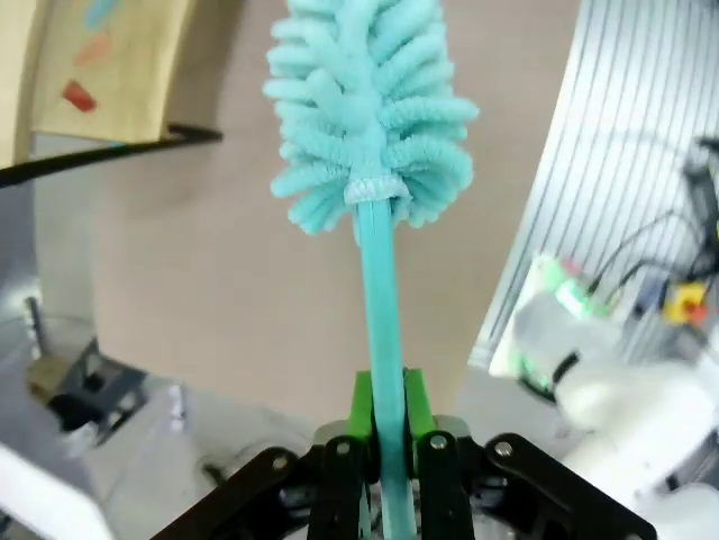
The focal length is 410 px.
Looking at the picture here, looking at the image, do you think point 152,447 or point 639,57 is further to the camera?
point 152,447

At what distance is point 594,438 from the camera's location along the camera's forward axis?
0.413m

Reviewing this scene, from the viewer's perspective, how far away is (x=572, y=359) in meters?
0.509

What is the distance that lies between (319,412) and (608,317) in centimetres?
51.2

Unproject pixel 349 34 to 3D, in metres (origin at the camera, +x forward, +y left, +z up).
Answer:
(0.099, 0.004, 0.067)

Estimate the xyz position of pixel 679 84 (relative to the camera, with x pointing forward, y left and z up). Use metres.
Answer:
(0.524, -0.573, 0.351)

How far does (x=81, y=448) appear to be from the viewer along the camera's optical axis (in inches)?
50.86

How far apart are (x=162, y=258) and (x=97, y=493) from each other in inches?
112.78

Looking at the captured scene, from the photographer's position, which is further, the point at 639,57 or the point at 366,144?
the point at 639,57

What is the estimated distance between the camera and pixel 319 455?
10.6 cm

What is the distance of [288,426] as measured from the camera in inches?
70.98

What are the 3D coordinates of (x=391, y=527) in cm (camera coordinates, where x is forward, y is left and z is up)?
(11.5, -0.8, -8.1)

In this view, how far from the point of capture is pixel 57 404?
1304 millimetres

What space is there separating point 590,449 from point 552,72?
45.9 cm

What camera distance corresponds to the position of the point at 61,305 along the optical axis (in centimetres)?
163.5

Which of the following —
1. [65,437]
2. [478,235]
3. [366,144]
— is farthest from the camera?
[65,437]

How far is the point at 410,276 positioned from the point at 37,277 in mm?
2012

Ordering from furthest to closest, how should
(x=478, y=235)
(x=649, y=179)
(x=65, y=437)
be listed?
1. (x=65, y=437)
2. (x=649, y=179)
3. (x=478, y=235)

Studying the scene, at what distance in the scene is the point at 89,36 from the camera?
0.934ft

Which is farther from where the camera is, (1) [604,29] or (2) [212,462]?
(2) [212,462]

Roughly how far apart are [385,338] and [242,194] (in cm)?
43.6

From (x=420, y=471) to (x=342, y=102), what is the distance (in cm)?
9.7

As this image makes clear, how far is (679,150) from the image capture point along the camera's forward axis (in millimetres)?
565
